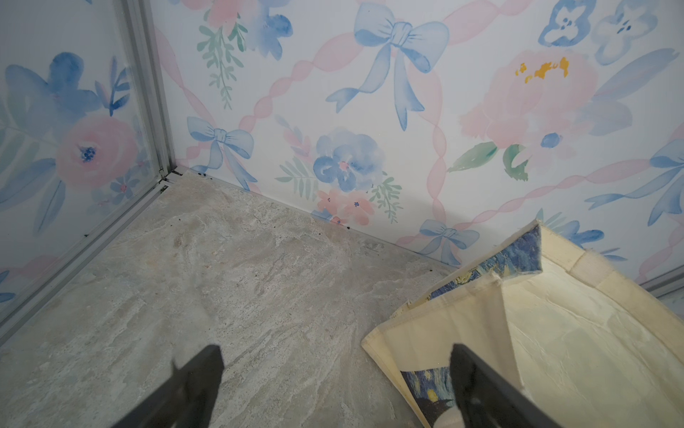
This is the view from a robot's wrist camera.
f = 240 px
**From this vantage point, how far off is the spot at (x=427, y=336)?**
about 29.1 cm

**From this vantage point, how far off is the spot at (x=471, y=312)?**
about 23.0 cm

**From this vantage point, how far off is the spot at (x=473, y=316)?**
about 22.8 cm

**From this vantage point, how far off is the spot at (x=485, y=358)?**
about 21.4 cm

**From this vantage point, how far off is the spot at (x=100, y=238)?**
about 40.6 cm

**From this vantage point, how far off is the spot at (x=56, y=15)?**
about 29.8 cm

